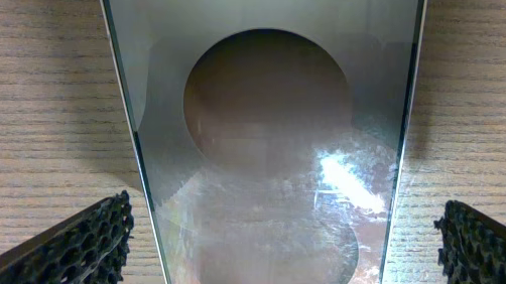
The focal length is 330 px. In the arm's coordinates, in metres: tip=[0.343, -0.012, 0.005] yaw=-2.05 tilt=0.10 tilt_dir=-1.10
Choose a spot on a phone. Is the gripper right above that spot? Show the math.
Phone: pixel (269, 123)
Going straight down, the gripper lands at: (287, 188)
Error right in the image ~ -0.005 m
Error up in the image ~ 0.025 m
Image right, in the arm's axes = (cos(yaw), sin(yaw)) = (cos(-2.05), sin(-2.05)) = (-0.461, -0.887)
Image up, in the arm's axes = (-sin(yaw), cos(yaw)) = (0.887, -0.461)
Move = error right * image right + error up * image up = -0.005 * (-0.461, -0.887) + 0.025 * (0.887, -0.461) = (0.024, -0.007) m
Goal = tip + move = (0.343, -0.012) + (0.024, -0.007) = (0.367, -0.019) m
Distance to move = sqrt(0.024**2 + (-0.007)**2) = 0.025 m
Lined up (within 0.02 m)? 0.025 >= 0.02, so no
